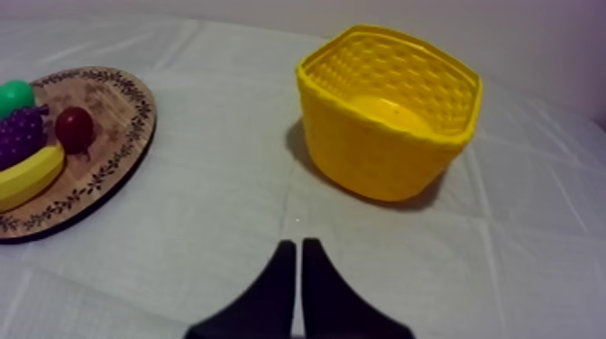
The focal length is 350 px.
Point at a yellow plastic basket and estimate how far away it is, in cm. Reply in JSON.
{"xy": [392, 95], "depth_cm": 48.2}
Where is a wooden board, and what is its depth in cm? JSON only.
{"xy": [104, 89], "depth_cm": 41.0}
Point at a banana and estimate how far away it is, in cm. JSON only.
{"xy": [30, 176], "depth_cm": 26.5}
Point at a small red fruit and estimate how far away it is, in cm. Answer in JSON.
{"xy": [74, 126], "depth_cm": 31.8}
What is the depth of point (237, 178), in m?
0.35
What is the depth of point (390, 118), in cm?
46.5
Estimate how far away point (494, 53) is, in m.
0.60
